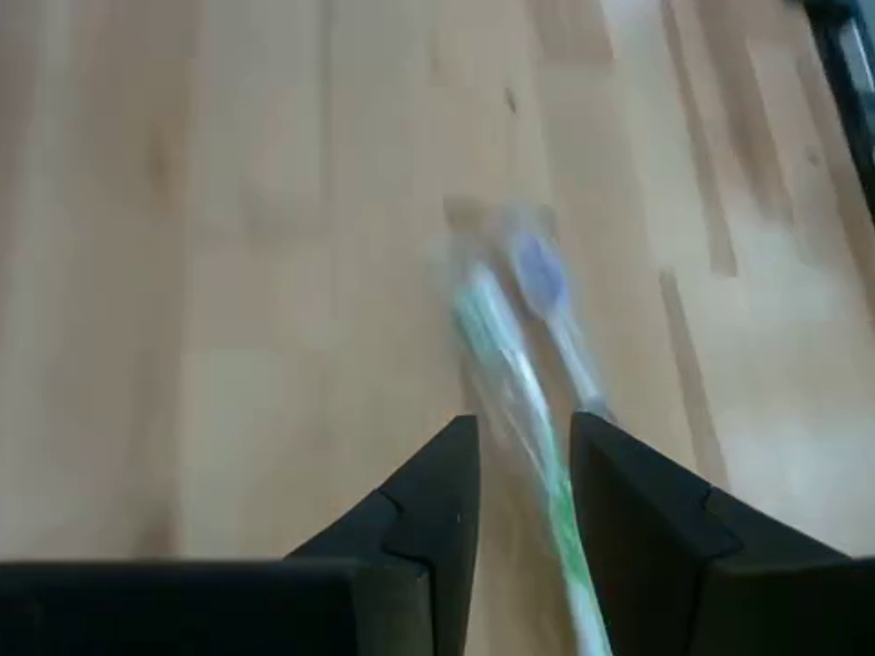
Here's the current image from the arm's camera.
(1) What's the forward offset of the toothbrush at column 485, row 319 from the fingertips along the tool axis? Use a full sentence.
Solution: Ignoring sideways offset, the toothbrush at column 485, row 319 is ahead of the fingertips along the gripper's axis by 10.1 cm.
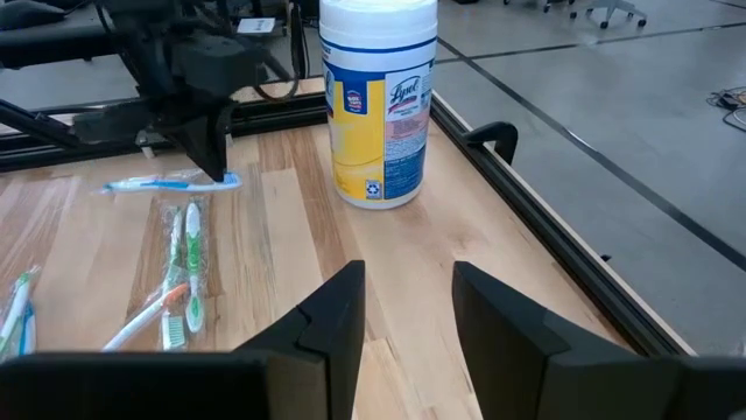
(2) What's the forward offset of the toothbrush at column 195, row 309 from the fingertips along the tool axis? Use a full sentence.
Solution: Ignoring sideways offset, the toothbrush at column 195, row 309 is ahead of the fingertips along the gripper's axis by 18.3 cm.
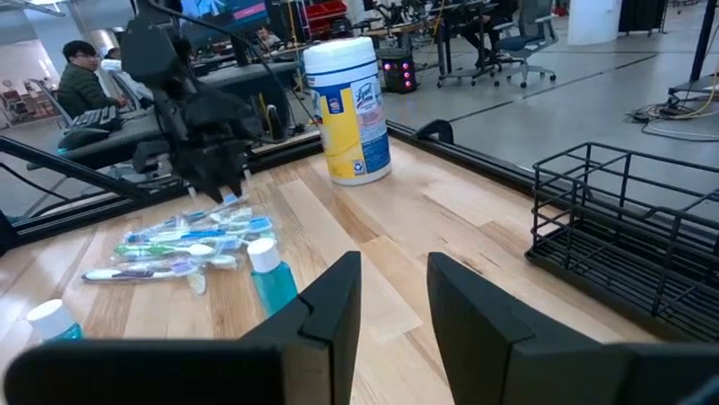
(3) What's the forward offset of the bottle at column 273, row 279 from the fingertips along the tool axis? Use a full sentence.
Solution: Ignoring sideways offset, the bottle at column 273, row 279 is ahead of the fingertips along the gripper's axis by 16.7 cm.
